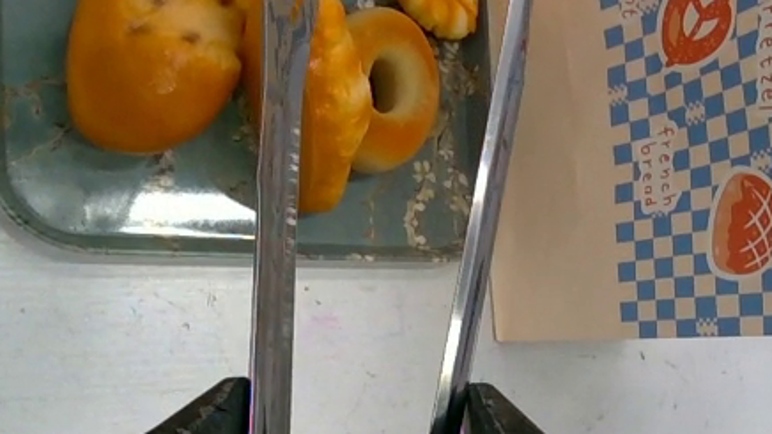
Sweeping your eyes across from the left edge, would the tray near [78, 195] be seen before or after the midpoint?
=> before
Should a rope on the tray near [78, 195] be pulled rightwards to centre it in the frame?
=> yes
